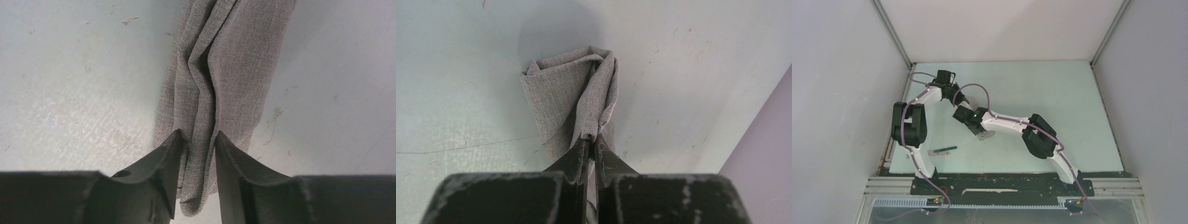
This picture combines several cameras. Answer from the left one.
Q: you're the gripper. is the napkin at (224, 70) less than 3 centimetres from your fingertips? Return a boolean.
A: false
